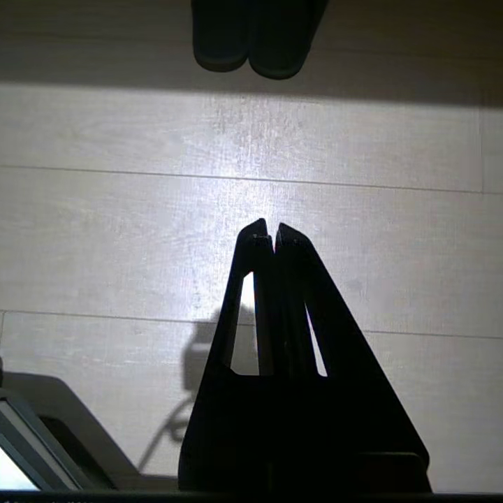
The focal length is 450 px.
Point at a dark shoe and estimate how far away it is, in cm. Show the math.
Position in the image: (216, 60)
Edges: (193, 35), (249, 35)
Apparent span = 249 - 193 = 56 px
Actual span ~ 7.7 cm
Depth = focal length * actual span / apparent span = 450 * 7.7 / 56 = 61.9 cm
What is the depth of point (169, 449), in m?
0.57
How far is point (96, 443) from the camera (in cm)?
57.2
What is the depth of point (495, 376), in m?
0.58
